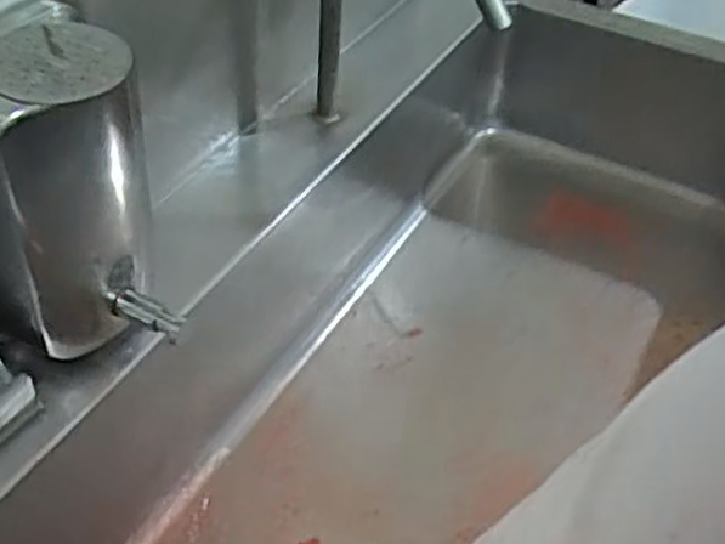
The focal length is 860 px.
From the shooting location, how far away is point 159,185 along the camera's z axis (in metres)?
0.655

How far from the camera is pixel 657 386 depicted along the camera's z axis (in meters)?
0.368

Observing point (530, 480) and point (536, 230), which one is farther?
point (536, 230)

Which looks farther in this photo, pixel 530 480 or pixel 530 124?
pixel 530 124

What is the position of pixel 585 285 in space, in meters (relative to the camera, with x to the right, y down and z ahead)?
(0.242, 0.014, 0.937)

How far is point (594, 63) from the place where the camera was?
104.9 cm

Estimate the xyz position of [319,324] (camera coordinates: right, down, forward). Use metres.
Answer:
(-0.043, 0.053, 0.879)

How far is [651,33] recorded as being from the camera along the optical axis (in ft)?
3.147

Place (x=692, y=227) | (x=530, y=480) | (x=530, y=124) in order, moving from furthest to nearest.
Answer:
(x=530, y=124) → (x=692, y=227) → (x=530, y=480)

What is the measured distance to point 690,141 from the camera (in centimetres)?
98.5

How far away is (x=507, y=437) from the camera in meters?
0.780

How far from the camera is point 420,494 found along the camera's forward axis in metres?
0.740

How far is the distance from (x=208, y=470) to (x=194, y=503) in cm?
3.4

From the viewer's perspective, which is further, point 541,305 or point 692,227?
point 692,227

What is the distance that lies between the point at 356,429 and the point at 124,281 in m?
0.302

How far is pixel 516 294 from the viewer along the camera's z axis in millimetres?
920

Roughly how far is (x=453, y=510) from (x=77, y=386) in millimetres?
328

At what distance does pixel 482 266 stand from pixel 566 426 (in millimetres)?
229

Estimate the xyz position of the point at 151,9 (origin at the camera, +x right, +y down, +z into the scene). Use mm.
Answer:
(-150, -188, 608)

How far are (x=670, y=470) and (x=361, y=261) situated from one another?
62.7cm

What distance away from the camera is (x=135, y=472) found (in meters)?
0.712

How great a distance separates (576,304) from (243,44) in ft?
1.424

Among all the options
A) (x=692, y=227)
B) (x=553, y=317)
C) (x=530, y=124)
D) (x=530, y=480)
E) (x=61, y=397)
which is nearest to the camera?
(x=61, y=397)
